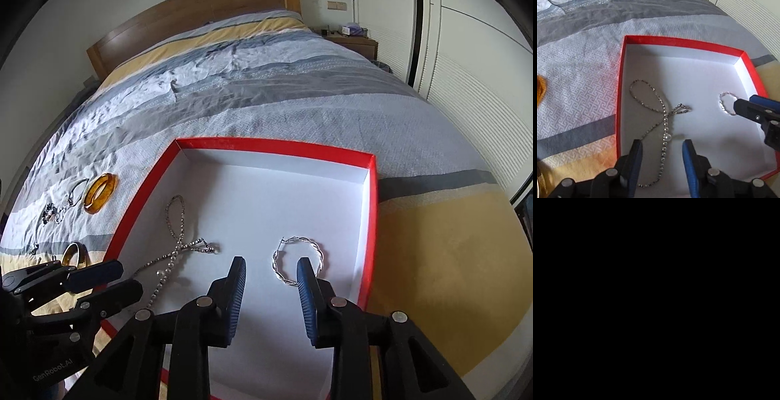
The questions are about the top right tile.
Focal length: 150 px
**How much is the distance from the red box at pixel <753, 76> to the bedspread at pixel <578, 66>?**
27.3 cm

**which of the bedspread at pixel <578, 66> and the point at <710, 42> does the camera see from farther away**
The point at <710, 42>

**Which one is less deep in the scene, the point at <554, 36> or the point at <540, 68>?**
The point at <540, 68>

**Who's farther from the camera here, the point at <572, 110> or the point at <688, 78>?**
The point at <688, 78>

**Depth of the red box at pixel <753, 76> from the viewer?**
20.9 cm

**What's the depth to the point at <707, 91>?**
21.5 cm

